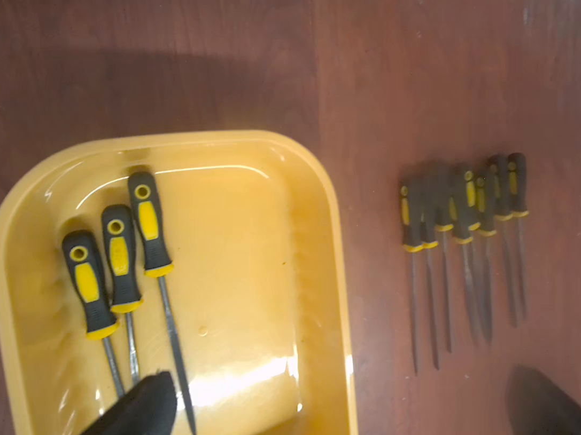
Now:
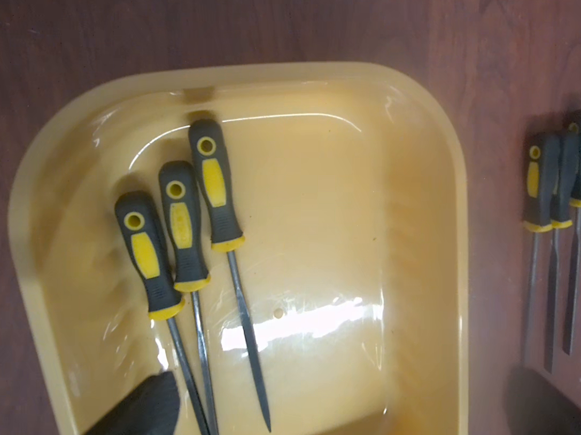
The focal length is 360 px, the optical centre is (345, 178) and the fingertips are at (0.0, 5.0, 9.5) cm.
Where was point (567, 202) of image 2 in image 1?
[433, 227]
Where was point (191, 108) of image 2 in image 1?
[130, 163]
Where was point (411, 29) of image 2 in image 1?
[305, 104]
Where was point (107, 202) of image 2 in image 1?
[55, 239]
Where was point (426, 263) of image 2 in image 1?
[319, 274]
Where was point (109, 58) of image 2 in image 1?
[62, 127]
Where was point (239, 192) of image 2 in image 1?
[169, 228]
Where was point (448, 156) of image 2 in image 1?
[324, 192]
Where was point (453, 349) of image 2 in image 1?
[342, 349]
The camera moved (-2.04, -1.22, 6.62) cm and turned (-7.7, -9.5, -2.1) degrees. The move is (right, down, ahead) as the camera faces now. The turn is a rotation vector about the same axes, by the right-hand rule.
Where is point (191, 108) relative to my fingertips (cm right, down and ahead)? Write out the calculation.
Match in image 1: (130, 163)
Lens distortion: small
Corrected for the turn = (130, 163) rotated by (7.7, 9.5, 2.1) degrees = (203, 111)
Parallax in x = 203 - 191 = 12 px
Pixels from centre = 203 - 345 = -142 px
Depth = (focal length * move right - pixels from centre * move ahead) / parallax = (360 * (-2.04) - (-142) * 6.62) / 12 = (-734.4 - (-940.04)) / 12 = 205.64 / 12 = 17.1 cm
Right of the camera: about -7.4 cm
Down from the camera: about -3.1 cm
Offset = (right, down, depth) - fingertips = (-7.4, -3.1, 17.1) - (0.0, 5.0, 9.5) = (-7.4, -8.1, 7.6) cm
Would closing now pinch that exact spot? no
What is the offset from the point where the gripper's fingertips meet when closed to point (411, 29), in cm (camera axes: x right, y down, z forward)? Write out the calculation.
Match in image 1: (305, 104)
Lens distortion: small
Corrected for the turn = (305, 104) rotated by (7.7, 9.5, 2.1) degrees = (368, 52)
Parallax in x = 368 - 411 = -43 px
Pixels from centre = 368 - 345 = 23 px
Depth = (focal length * move right - pixels from centre * move ahead) / parallax = (360 * (-2.04) - 23 * 6.62) / (-43) = (-734.4 - 152.26) / (-43) = -886.66 / (-43) = 20.6 cm
Right of the camera: about 3.8 cm
Down from the camera: about -8.0 cm
Offset = (right, down, depth) - fingertips = (3.8, -8.0, 20.6) - (0.0, 5.0, 9.5) = (3.8, -13.0, 11.1) cm
Would closing now pinch that exact spot? no
